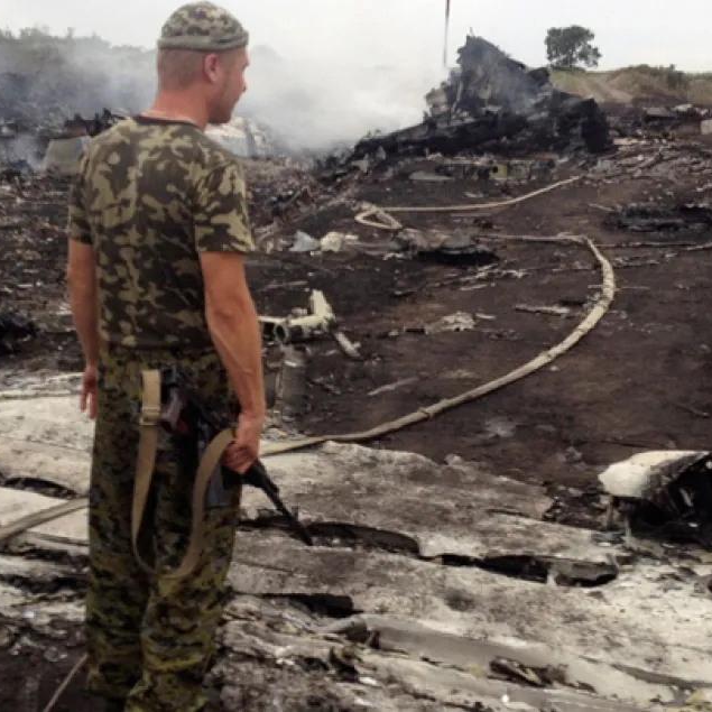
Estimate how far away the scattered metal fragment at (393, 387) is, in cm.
609.2
